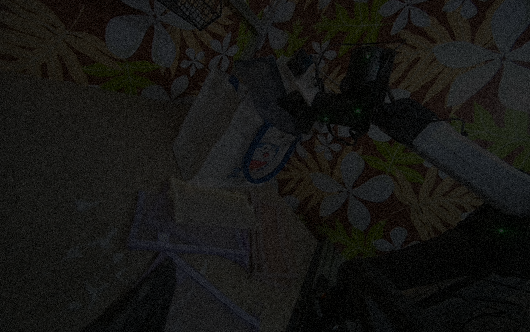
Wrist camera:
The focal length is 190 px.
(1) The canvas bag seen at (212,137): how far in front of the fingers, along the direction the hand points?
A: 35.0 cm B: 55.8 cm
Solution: A
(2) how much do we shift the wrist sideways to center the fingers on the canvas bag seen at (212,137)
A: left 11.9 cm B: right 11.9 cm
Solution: A
